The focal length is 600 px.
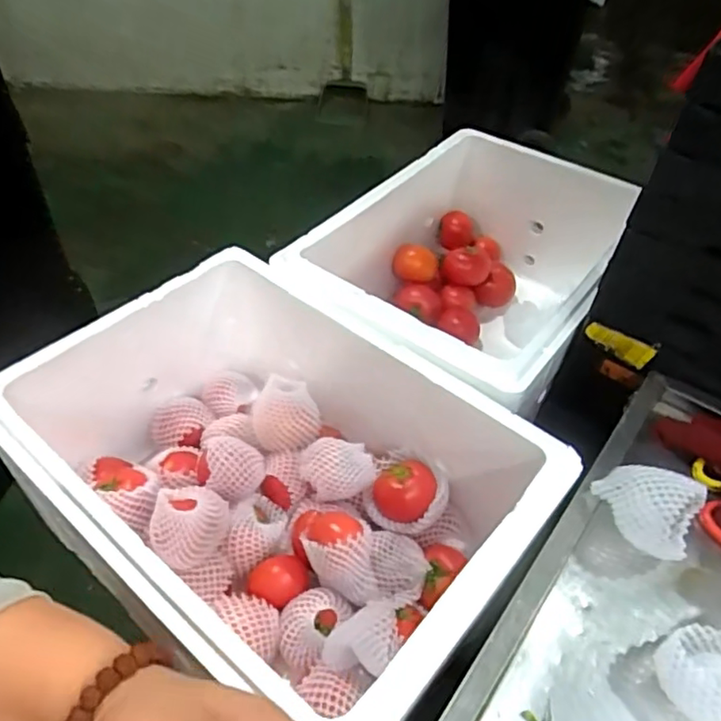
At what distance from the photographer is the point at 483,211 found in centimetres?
105.3

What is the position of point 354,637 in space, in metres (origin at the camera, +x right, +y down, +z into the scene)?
(-0.006, 0.259, 0.551)

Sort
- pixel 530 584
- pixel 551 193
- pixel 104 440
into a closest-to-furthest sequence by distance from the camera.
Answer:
pixel 530 584 < pixel 104 440 < pixel 551 193

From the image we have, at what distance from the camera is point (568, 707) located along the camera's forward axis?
442 millimetres

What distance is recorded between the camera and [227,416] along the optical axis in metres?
0.79

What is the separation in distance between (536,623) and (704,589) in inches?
6.39

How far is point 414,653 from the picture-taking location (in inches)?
17.37

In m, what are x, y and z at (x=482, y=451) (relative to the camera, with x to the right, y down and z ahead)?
(0.128, 0.096, 0.633)

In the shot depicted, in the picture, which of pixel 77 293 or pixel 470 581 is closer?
pixel 470 581

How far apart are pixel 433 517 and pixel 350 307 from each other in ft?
0.85

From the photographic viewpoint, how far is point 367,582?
0.62 m

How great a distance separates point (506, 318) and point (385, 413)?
396 millimetres

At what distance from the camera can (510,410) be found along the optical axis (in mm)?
630

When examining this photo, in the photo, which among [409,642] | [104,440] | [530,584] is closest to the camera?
[409,642]

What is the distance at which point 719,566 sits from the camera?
0.53 m

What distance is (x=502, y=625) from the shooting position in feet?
1.52

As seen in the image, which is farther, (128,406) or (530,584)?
(128,406)

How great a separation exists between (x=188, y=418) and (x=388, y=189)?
0.45 metres

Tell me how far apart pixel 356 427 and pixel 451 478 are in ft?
0.48

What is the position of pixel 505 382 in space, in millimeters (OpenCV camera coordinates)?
(152, 23, 634)

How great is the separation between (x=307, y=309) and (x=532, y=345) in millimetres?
261

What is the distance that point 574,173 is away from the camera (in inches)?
37.38

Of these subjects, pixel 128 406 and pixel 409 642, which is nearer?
pixel 409 642
